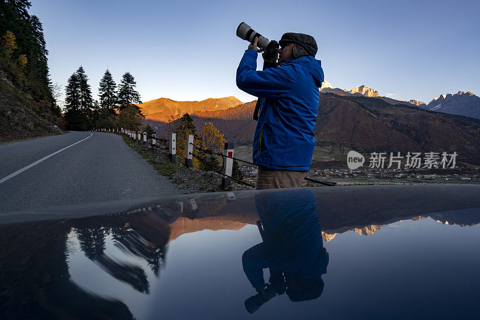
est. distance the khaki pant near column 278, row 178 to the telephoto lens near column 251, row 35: 0.93 m.
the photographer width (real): 0.47 m.
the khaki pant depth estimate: 1.88 m.
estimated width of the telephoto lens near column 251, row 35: 0.08 m.
